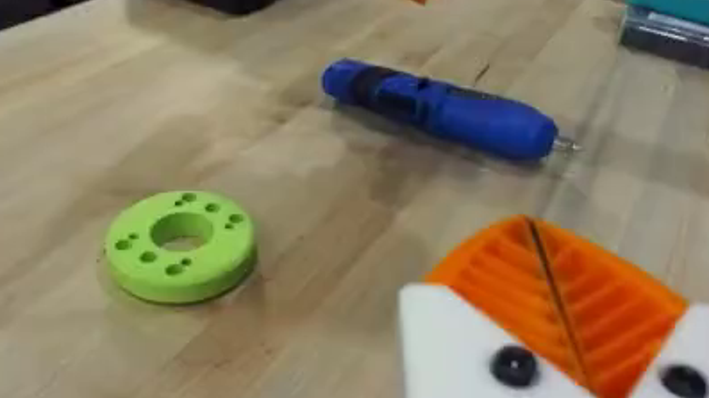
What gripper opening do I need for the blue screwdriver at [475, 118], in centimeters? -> Just about 4.2 cm.
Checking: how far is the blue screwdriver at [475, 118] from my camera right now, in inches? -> Roughly 20.5 in from the viewpoint.
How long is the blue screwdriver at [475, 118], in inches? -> Estimated 8.9 in.
